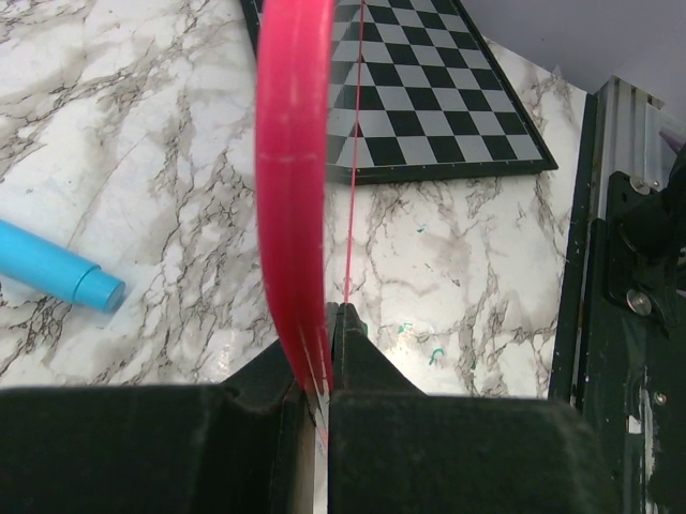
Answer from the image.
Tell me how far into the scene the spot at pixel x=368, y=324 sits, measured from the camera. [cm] About 34.7 cm
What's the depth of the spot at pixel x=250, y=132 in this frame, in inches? About 15.9 in
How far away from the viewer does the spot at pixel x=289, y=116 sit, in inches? About 2.0 in
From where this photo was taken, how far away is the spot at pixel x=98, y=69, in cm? About 38.9 cm
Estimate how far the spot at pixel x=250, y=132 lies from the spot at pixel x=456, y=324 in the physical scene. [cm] About 26.4 cm
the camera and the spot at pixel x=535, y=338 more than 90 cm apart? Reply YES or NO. NO
